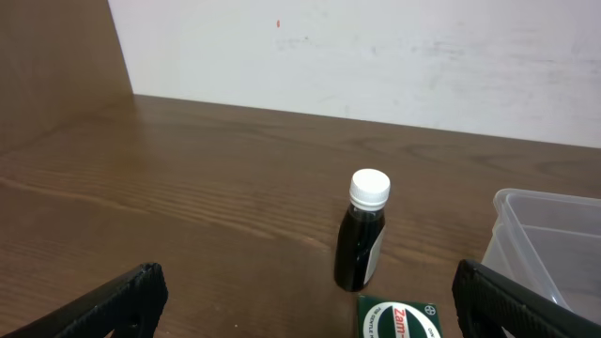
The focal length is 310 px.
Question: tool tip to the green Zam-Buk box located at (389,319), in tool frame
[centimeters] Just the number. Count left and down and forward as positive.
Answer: [-6.5, +12.8, +8.3]

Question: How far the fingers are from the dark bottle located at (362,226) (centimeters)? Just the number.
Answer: 15.3

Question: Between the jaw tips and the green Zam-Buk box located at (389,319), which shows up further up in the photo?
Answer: the jaw tips

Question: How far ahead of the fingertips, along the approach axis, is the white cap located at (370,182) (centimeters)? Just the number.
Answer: 13.2

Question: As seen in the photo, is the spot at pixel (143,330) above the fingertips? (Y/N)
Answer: N

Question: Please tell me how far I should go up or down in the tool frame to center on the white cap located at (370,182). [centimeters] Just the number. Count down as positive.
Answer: +3.8

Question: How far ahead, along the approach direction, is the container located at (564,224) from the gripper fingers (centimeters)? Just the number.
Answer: 13.4

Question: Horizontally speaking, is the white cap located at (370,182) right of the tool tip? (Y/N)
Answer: Y

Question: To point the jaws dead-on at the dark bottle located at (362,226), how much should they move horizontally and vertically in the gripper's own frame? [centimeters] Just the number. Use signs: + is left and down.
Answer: [-4.7, +7.4]

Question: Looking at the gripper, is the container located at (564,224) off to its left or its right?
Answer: right

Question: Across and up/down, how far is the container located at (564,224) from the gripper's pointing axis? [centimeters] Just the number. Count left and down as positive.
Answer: [-21.7, +7.9]

